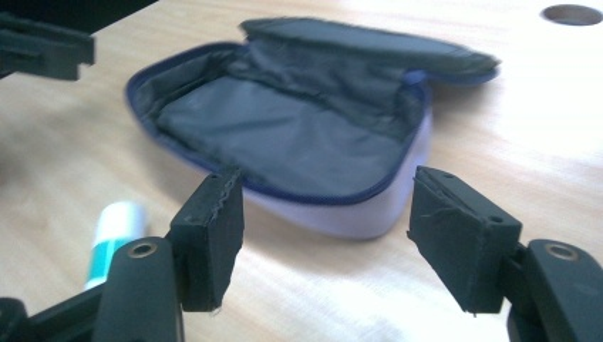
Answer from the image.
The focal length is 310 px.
Which object has the greater depth, the spot at (155, 54) or the glue stick @ (117, 231)? The spot at (155, 54).
how far away is the spot at (155, 54) from the glue stick @ (117, 231) 27.6 centimeters.
Which is at a greater distance from the camera, the spot at (323, 238) or the spot at (542, 87)? The spot at (542, 87).
closest to cam between the spot at (22, 57) and the spot at (474, 106)? The spot at (22, 57).
depth from camera for the spot at (226, 154) 21.5 centimeters.
What depth would a depth sensor at the camera report for the spot at (467, 66)? 19.3 centimeters.
